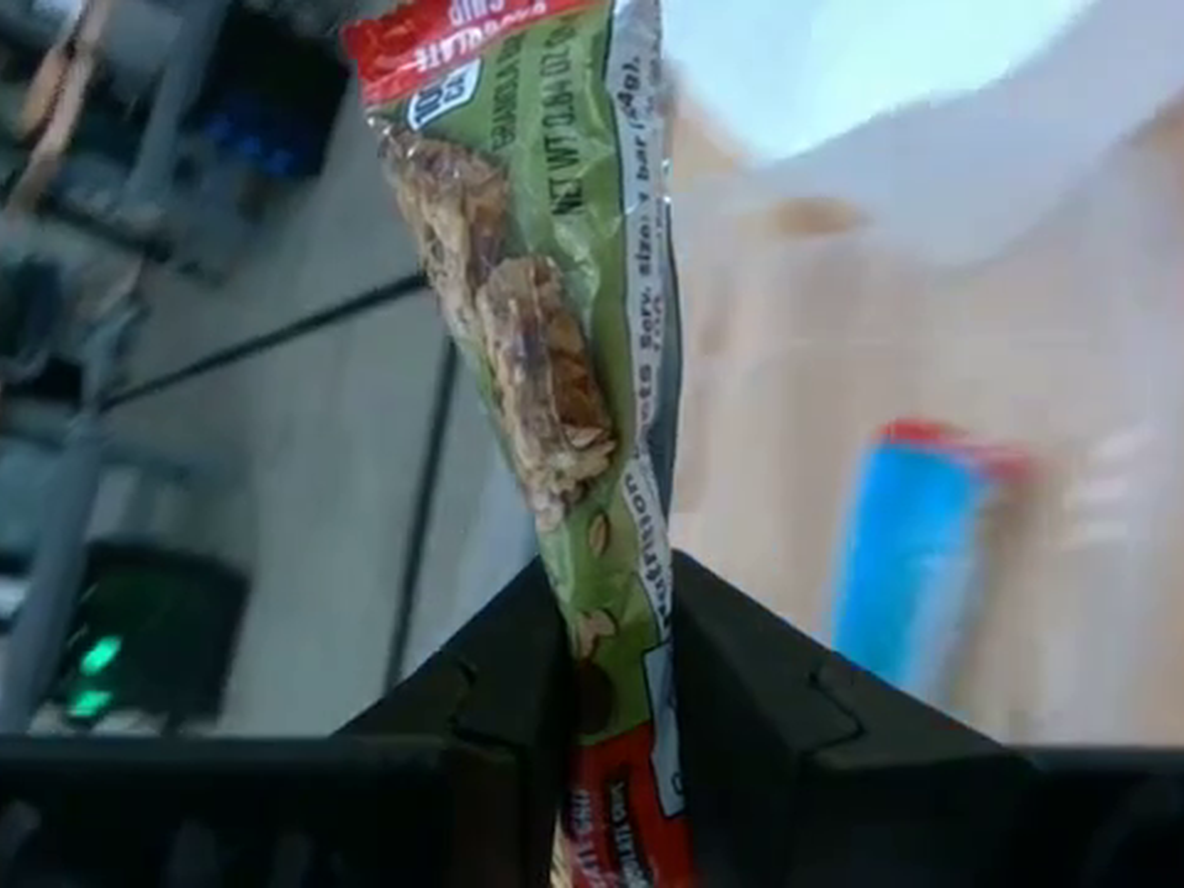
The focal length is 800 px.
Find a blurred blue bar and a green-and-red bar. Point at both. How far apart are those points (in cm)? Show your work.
Blurred blue bar: pixel (918, 556), depth ≈ 17.5 cm
Green-and-red bar: pixel (536, 321), depth ≈ 8.4 cm
Offset in the image plane ≈ 9.1 cm
Depth offset = 17.5 − 8.4 = 9.1 cm
Distance = √(offset in the image plane² + depth offset²) = √(9.1² + 9.1²) = 12.9 cm
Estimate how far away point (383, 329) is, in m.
2.319
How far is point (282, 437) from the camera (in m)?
2.658
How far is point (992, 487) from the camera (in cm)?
17.9
